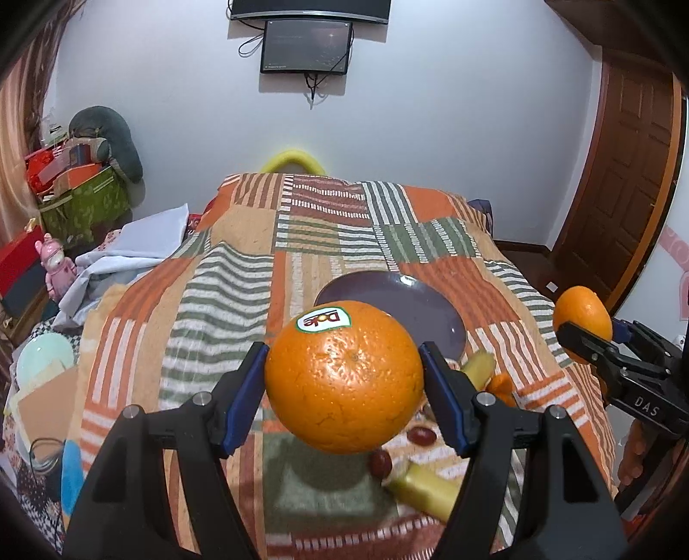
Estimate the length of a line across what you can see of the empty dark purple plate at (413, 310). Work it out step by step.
True size ≈ 19.1 cm
Edges: (334, 279), (466, 332)
Size in pixels = √((466 - 334)² + (332 - 279)²) = 142 px
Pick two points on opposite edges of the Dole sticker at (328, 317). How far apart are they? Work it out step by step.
True size ≈ 2.1 cm
Edges: (296, 324), (348, 314)
Size in pixels = √((348 - 296)² + (324 - 314)²) = 53 px
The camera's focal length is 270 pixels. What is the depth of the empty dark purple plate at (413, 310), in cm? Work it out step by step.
Depth = focal length × true size / size in pixels = 270 × 19.1 / 142 = 36.3 cm
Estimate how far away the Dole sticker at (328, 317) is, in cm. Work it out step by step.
Depth = focal length × true size / size in pixels = 270 × 2.1 / 53 = 10.7 cm
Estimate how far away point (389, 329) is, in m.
0.10
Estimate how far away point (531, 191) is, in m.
1.49
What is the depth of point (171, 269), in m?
0.35
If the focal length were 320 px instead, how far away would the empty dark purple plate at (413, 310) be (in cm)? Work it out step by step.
Depth = focal length × true size / size in pixels = 320 × 19.1 / 142 = 43.0 cm
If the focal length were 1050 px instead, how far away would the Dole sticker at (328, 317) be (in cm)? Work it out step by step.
Depth = focal length × true size / size in pixels = 1050 × 2.1 / 53 = 41.6 cm
